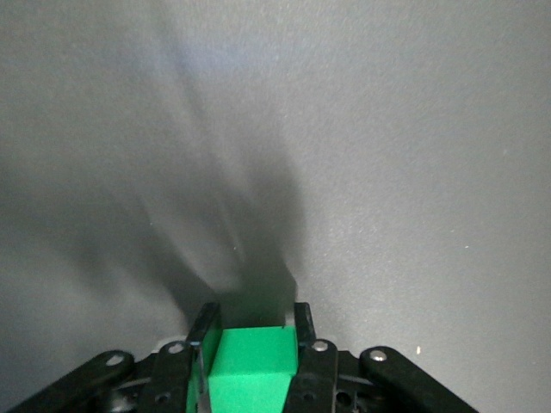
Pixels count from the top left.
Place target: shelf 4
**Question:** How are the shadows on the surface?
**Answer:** soft and blurry

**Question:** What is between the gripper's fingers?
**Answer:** a green block

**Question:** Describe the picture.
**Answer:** A black robot gripper holds a bright green block in front of a plain grey surface with soft shadows on it.

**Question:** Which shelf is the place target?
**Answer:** shelf 4

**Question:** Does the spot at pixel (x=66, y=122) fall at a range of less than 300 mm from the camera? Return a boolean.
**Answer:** True

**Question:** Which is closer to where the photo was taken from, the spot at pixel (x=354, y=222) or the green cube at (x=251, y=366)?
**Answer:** The green cube at (x=251, y=366)

